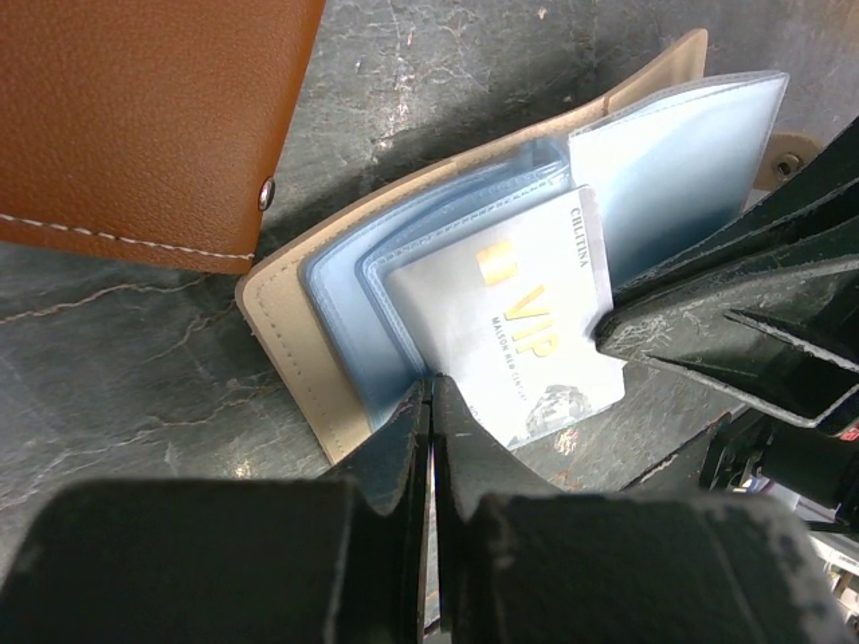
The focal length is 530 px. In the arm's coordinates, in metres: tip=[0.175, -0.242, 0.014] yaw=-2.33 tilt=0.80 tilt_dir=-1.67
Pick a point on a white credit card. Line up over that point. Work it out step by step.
White credit card: pixel (499, 309)
Going straight down, the gripper lands at: (411, 380)
Offset right in the picture: about 0.015 m
Offset up in the picture: about 0.025 m
Picture right, in the arm's axes = (cos(yaw), sin(yaw)) = (cos(-2.33), sin(-2.33)) = (-0.688, -0.725)
Picture up, in the arm's axes = (-sin(yaw), cos(yaw)) = (0.725, -0.688)
Move = offset right * picture right + offset up * picture up = 0.015 * (-0.688, -0.725) + 0.025 * (0.725, -0.688) = (0.008, -0.028) m
New position = tip + move = (0.175, -0.242) + (0.008, -0.028) = (0.183, -0.270) m
Distance to move = sqrt(0.008^2 + (-0.028)^2) = 0.029 m
Lined up already (within 0.02 m)? 0.029 >= 0.02, so no
